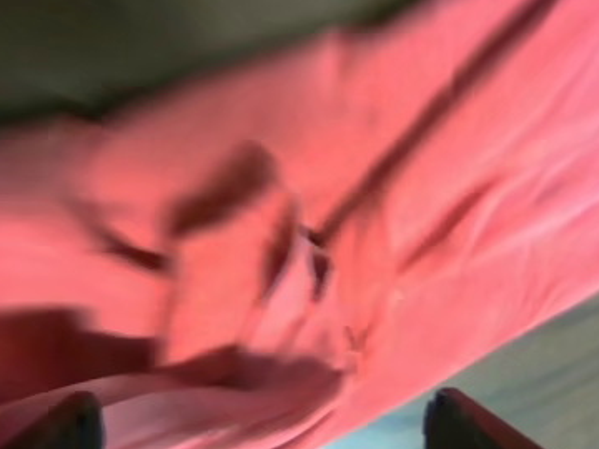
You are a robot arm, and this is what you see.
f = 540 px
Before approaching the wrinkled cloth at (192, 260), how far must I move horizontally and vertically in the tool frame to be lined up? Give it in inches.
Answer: 1.0 inches to the left / 1.1 inches down
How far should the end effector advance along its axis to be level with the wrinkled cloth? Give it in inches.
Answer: 4.1 inches
